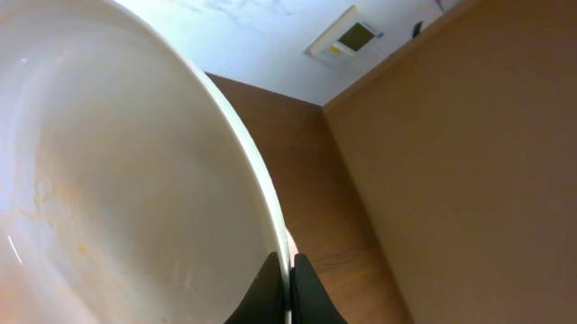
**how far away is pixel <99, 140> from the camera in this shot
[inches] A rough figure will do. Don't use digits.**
Five inches

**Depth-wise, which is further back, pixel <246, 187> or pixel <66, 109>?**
Pixel <66, 109>

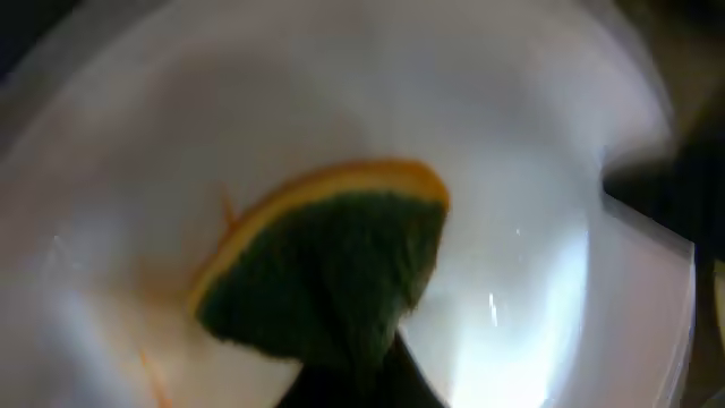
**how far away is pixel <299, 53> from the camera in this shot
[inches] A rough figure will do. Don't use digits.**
Three inches

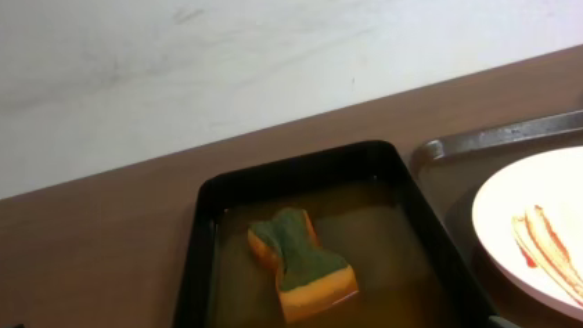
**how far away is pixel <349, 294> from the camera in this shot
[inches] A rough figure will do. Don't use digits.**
Thirteen inches

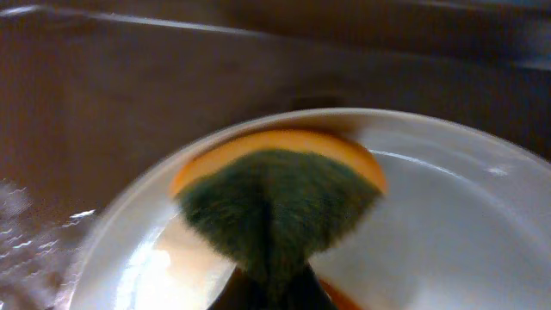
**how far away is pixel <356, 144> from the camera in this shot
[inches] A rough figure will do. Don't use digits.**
Four inches

